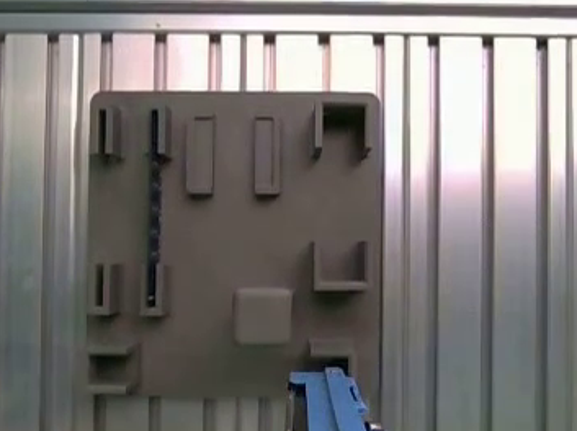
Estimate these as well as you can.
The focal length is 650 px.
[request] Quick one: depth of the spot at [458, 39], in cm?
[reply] Depth: 47.4 cm.
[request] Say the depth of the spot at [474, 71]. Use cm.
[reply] The depth is 47.2 cm.
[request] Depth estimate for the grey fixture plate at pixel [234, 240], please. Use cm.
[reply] Roughly 45.3 cm from the viewpoint.
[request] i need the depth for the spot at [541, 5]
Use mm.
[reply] Depth: 473 mm.
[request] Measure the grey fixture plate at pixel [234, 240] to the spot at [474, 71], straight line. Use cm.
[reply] ~21.3 cm
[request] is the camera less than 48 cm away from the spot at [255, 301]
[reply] yep
